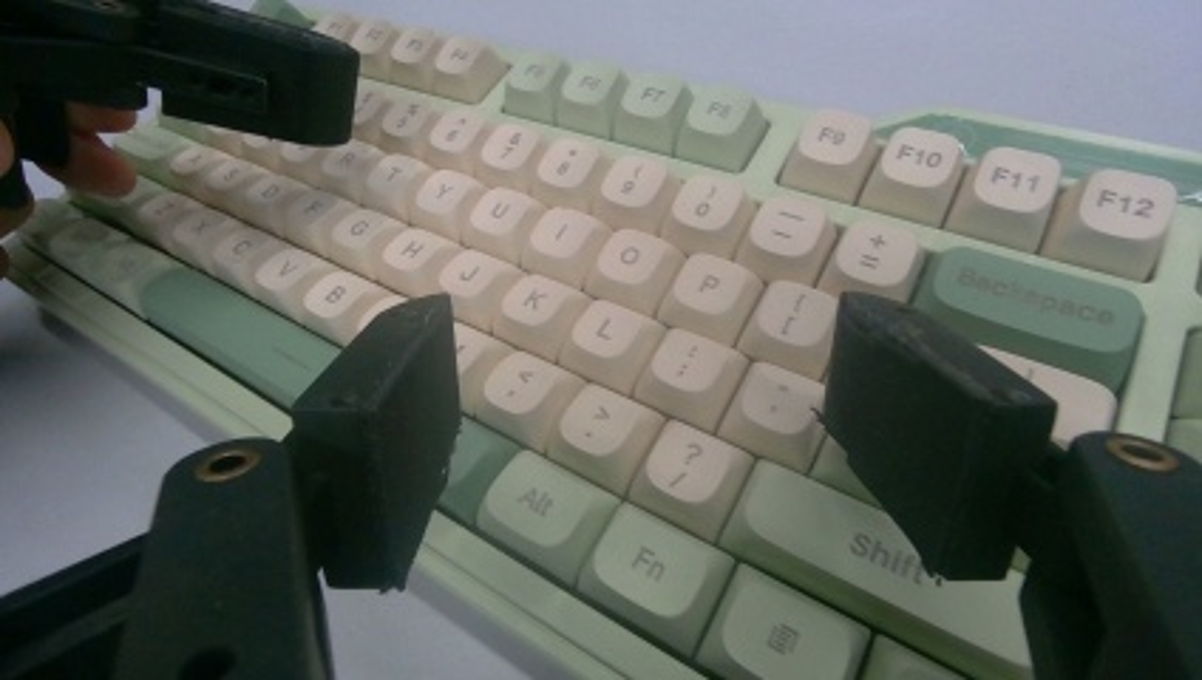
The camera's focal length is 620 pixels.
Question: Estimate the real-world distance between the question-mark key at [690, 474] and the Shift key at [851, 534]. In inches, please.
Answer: 1 inch

